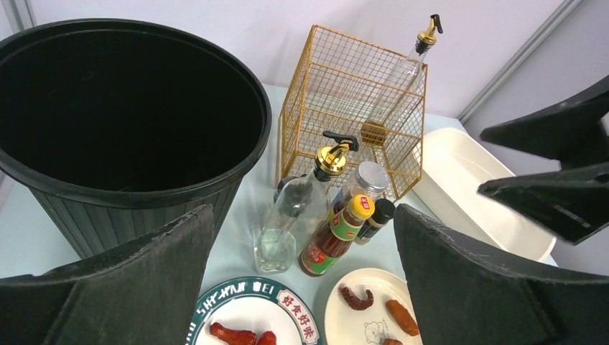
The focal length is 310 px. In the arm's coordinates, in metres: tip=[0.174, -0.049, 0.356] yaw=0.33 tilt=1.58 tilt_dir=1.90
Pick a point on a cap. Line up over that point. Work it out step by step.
Cap: pixel (360, 204)
Spot straight below the gripper: below the image
Offset right in the image ~ 0.132 m
Offset up in the image ~ 0.144 m
Image right, in the arm's axes = (cos(yaw), sin(yaw)) = (cos(0.33), sin(0.33)) = (0.946, 0.324)
Image up, in the arm's axes = (-sin(yaw), cos(yaw)) = (-0.324, 0.946)
Move = offset right * image right + offset up * image up = 0.132 * (0.946, 0.324) + 0.144 * (-0.324, 0.946) = (0.078, 0.179) m
Goal = tip + move = (0.174, -0.049) + (0.078, 0.179) = (0.252, 0.130) m
Distance to move = sqrt(0.078**2 + 0.179**2) = 0.195 m
Already lined up (within 0.02 m)? 0.195 >= 0.02, so no
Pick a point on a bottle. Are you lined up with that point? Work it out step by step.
Bottle: pixel (335, 235)
Spot straight below the gripper: below the image
Offset right in the image ~ 0.123 m
Offset up in the image ~ 0.133 m
Image right, in the arm's axes = (cos(yaw), sin(yaw)) = (cos(0.33), sin(0.33)) = (0.946, 0.324)
Image up, in the arm's axes = (-sin(yaw), cos(yaw)) = (-0.324, 0.946)
Move = offset right * image right + offset up * image up = 0.123 * (0.946, 0.324) + 0.133 * (-0.324, 0.946) = (0.073, 0.166) m
Goal = tip + move = (0.174, -0.049) + (0.073, 0.166) = (0.247, 0.117) m
Distance to move = sqrt(0.073**2 + 0.166**2) = 0.181 m
Lined up (within 0.02 m)? 0.181 >= 0.02, so no
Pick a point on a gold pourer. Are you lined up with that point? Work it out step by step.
Gold pourer: pixel (330, 159)
Spot straight below the gripper: below the image
Offset right in the image ~ 0.061 m
Offset up in the image ~ 0.138 m
Image right, in the arm's axes = (cos(yaw), sin(yaw)) = (cos(0.33), sin(0.33)) = (0.946, 0.324)
Image up, in the arm's axes = (-sin(yaw), cos(yaw)) = (-0.324, 0.946)
Move = offset right * image right + offset up * image up = 0.061 * (0.946, 0.324) + 0.138 * (-0.324, 0.946) = (0.013, 0.150) m
Goal = tip + move = (0.174, -0.049) + (0.013, 0.150) = (0.187, 0.101) m
Distance to move = sqrt(0.013**2 + 0.150**2) = 0.151 m
Lined up (within 0.02 m)? 0.151 >= 0.02, so no
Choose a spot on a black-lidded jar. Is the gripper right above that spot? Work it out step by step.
Black-lidded jar: pixel (381, 217)
Spot straight below the gripper: below the image
Offset right in the image ~ 0.226 m
Offset up in the image ~ 0.203 m
Image right, in the arm's axes = (cos(yaw), sin(yaw)) = (cos(0.33), sin(0.33)) = (0.946, 0.324)
Image up, in the arm's axes = (-sin(yaw), cos(yaw)) = (-0.324, 0.946)
Move = offset right * image right + offset up * image up = 0.226 * (0.946, 0.324) + 0.203 * (-0.324, 0.946) = (0.148, 0.265) m
Goal = tip + move = (0.174, -0.049) + (0.148, 0.265) = (0.322, 0.216) m
Distance to move = sqrt(0.148**2 + 0.265**2) = 0.304 m
Lined up (within 0.02 m)? 0.304 >= 0.02, so no
